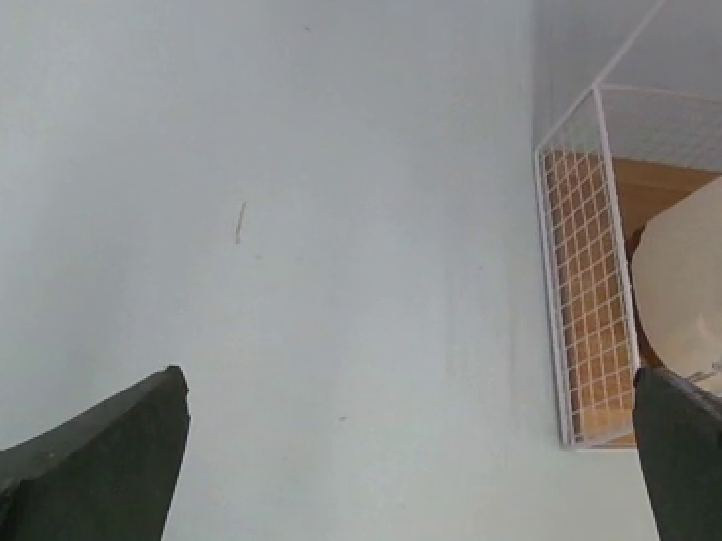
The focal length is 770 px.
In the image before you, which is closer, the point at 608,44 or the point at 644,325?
the point at 644,325

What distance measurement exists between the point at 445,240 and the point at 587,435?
14.1 cm

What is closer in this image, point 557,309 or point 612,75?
point 557,309

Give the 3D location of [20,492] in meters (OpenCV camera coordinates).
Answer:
(-0.039, 0.025, 0.090)

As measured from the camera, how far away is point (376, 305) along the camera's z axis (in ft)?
1.439

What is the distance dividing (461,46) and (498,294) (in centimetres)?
17.8

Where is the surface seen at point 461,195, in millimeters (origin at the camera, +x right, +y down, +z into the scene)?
(63, -47, 478)

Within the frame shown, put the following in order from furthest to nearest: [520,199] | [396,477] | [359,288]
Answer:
[520,199], [359,288], [396,477]

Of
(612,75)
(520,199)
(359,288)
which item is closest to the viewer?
(359,288)

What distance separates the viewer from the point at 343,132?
1.559 ft

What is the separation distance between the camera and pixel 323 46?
0.495m

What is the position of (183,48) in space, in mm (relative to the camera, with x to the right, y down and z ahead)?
(-105, -133, 471)

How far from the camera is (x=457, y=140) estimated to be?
1.615 ft

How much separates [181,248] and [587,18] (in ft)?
1.125

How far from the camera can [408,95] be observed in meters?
0.496

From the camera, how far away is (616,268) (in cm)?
41.0

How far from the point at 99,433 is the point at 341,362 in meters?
0.314

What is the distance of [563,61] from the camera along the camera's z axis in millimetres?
538

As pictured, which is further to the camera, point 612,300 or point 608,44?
point 608,44

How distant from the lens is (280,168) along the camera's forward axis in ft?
1.500

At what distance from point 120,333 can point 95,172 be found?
9.3cm

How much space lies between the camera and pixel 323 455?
40.1 centimetres

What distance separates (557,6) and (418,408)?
1.051ft
